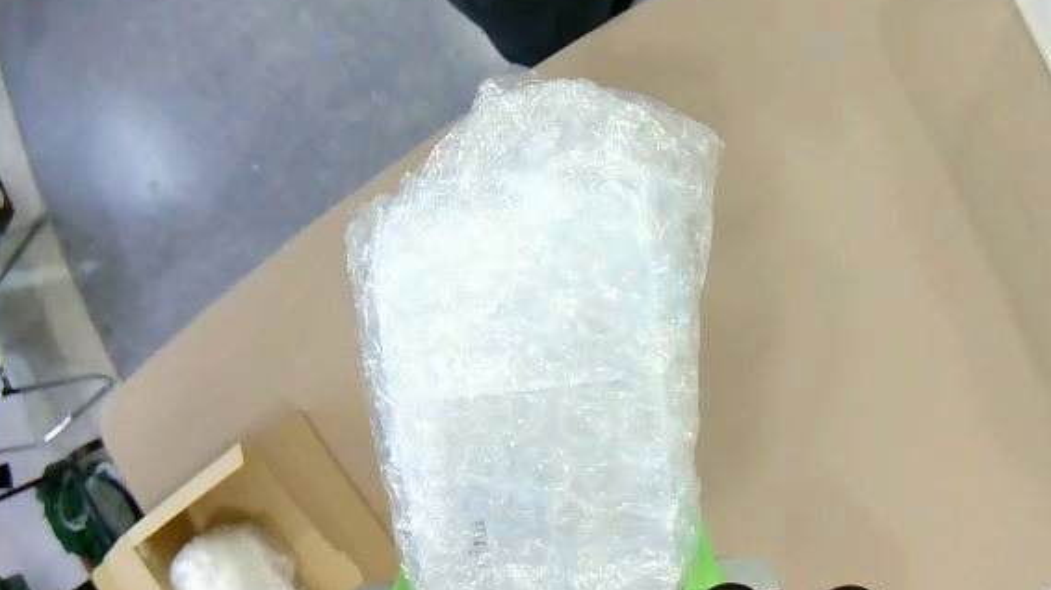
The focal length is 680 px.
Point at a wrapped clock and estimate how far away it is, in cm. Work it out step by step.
Position in the image: (541, 438)
Opposite edges: (371, 410), (696, 428)
Apparent size = √((696 − 371)² + (428 − 410)²) = 325 px
Real size ≈ 5.5 cm
Depth = focal length × real size / apparent size = 680 × 5.5 / 325 = 11.5 cm
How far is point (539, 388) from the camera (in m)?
0.106
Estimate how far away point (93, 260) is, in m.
1.578
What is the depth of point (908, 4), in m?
0.404
